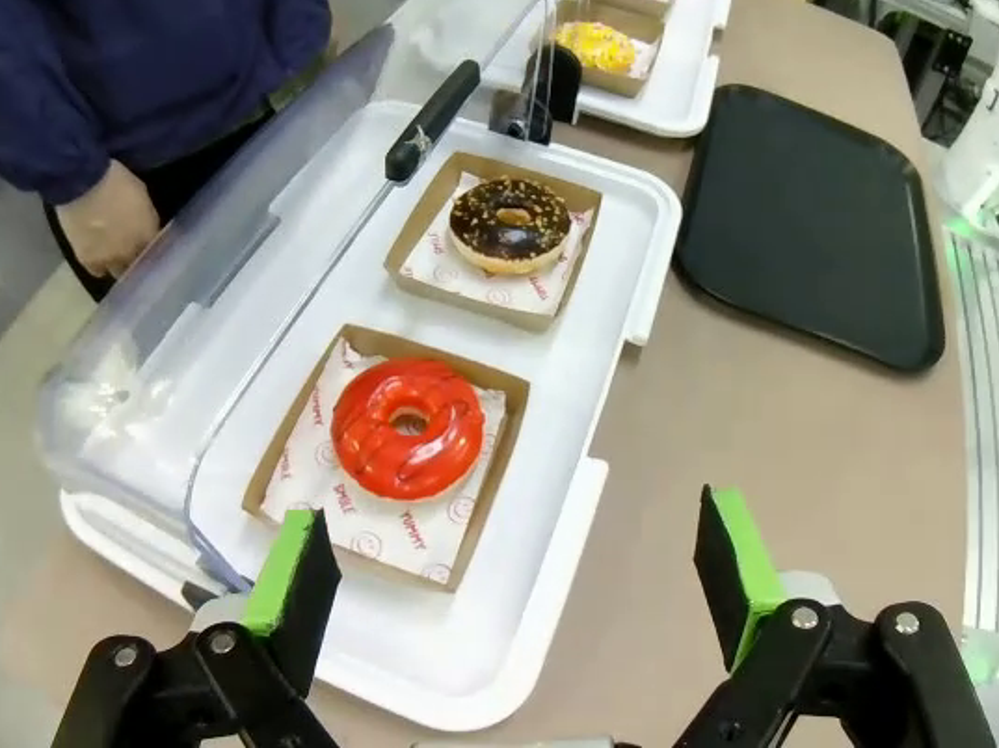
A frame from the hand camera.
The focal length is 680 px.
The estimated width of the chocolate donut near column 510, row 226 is 90 mm.
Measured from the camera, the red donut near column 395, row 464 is 373 mm away.
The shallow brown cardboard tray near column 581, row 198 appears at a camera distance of 542 mm.
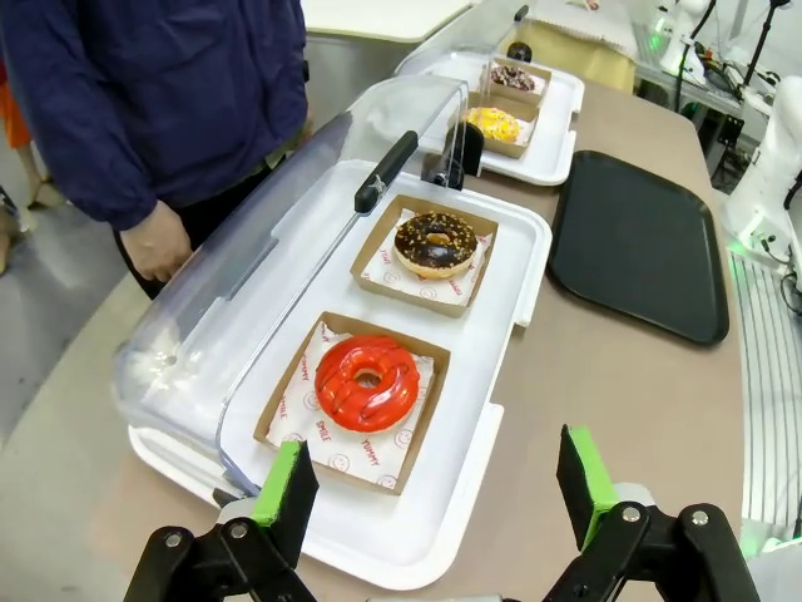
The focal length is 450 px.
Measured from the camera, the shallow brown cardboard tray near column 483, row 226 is 535 mm away.
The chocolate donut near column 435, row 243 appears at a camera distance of 488 mm.
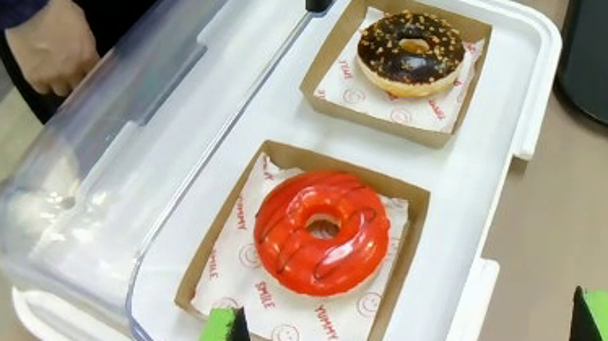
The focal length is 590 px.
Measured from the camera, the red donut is 367 mm away.
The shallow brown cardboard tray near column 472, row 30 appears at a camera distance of 538 mm.
